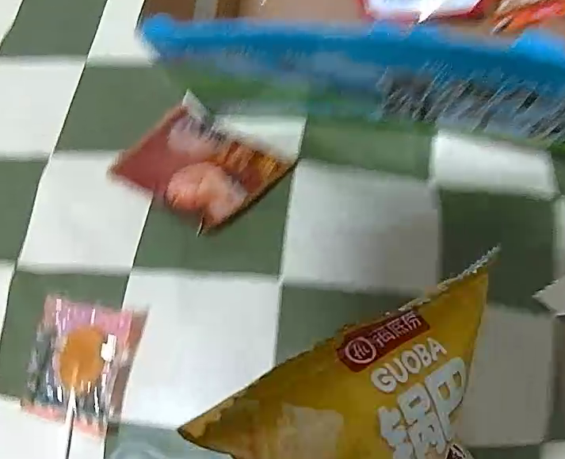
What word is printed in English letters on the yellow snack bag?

GUOBA

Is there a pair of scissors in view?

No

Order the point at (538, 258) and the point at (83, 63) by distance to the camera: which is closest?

the point at (538, 258)

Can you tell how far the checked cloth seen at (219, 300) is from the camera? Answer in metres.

0.219 m

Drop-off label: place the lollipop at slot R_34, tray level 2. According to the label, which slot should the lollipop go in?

The lollipop should go in slot R_34.

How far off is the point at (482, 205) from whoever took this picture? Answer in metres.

0.245 m

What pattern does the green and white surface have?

Checkered

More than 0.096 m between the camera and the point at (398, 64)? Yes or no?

yes

